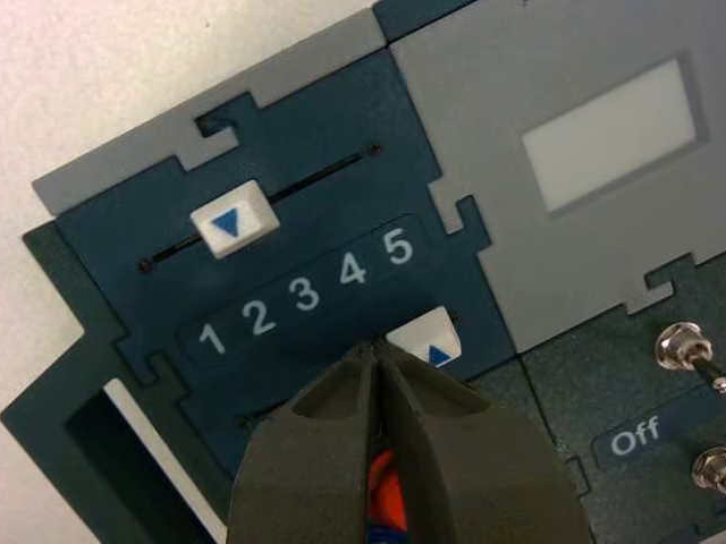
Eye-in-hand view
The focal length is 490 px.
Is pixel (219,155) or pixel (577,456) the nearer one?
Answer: Pixel (219,155) is nearer.
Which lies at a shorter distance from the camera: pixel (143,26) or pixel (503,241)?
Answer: Pixel (503,241) is nearer the lens.
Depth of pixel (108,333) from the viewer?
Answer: Roughly 13.6 centimeters.
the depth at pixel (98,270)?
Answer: It's about 13.1 centimeters away.
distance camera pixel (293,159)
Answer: Roughly 13.1 centimeters.
